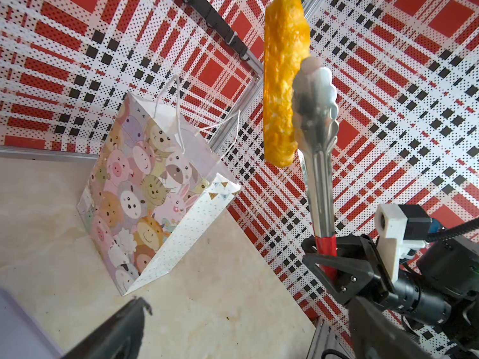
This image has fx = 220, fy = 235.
does the bag at (x=148, y=198) fall within 100 millimeters of gripper tips
Write 1 for yes and 0 for no.
0
Tell me the sideways distance I'd have to cover to line up with the bread at (x=282, y=83). Answer in millimeters.
31 millimeters to the right
For the hand to aim right at the bread at (x=282, y=83), up or down according to its camera?
up
